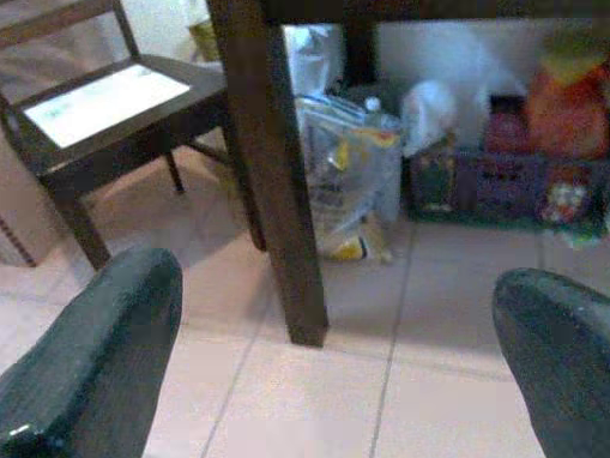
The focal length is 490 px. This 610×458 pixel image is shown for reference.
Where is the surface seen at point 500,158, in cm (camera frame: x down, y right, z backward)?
(-14.4, 40.4, -101.2)

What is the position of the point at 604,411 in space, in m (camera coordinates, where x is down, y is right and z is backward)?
(0.025, 0.042, -0.066)

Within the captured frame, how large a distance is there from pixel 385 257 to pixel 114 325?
101.4 cm

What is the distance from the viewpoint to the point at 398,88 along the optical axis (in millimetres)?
1100

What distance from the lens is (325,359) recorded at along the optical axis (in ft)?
2.978

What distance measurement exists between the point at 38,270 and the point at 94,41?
577 millimetres

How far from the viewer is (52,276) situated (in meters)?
1.121

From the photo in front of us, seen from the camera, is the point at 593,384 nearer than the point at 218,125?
Yes

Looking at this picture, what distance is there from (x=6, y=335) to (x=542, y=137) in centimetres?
117.1

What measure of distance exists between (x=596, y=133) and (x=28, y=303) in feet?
4.050

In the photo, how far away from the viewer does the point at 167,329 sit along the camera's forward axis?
3.61 inches

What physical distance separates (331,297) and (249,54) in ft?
1.922

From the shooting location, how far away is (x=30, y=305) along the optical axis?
3.499 feet

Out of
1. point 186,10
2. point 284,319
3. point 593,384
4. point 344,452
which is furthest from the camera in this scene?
point 186,10

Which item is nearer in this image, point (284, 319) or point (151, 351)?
point (151, 351)

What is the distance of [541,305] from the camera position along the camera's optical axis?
8.4 cm

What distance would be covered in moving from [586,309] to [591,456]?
0.021 meters

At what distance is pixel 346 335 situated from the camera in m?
0.939

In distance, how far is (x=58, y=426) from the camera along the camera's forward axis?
0.185 feet

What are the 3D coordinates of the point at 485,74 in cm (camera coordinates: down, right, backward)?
(-35.2, 41.4, -112.5)

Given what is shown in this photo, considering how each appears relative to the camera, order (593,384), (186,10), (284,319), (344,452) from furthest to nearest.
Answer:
(186,10)
(284,319)
(344,452)
(593,384)

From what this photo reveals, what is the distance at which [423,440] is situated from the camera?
0.780 meters

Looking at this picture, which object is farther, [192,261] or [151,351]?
[192,261]
